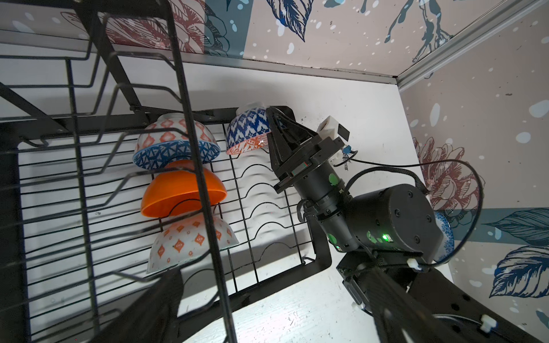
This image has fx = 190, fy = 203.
(1) In a vertically flipped version of this photo, is the flowered bowl at x=161, y=148 on the left or right?
Solution: left
(2) Rotate the picture 90 degrees clockwise: which edge, top or bottom, is the flowered bowl at x=161, y=148 now closer to?
Solution: top
(3) Assuming x increases rightward, does the orange bowl at x=172, y=188 have a larger x-coordinate than the image's centre pixel?
Solution: no
